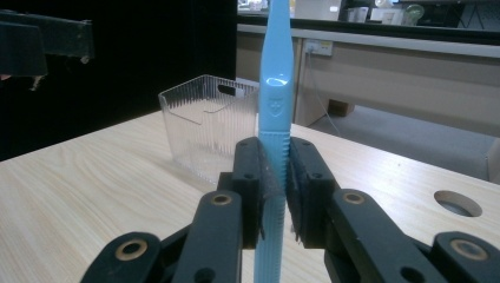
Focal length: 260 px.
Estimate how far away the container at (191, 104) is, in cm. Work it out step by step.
Actual size ≈ 15.9 cm
Edge pixels: (203, 178), (209, 75)
Size in pixels = √((209 - 203)² + (178 - 75)²) = 103 px
Distance from the camera = focal length · actual size / size in pixels = 260 · 15.9 / 103 = 40.1 cm
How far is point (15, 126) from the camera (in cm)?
70.6
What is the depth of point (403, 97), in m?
1.374
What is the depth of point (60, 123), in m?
0.792
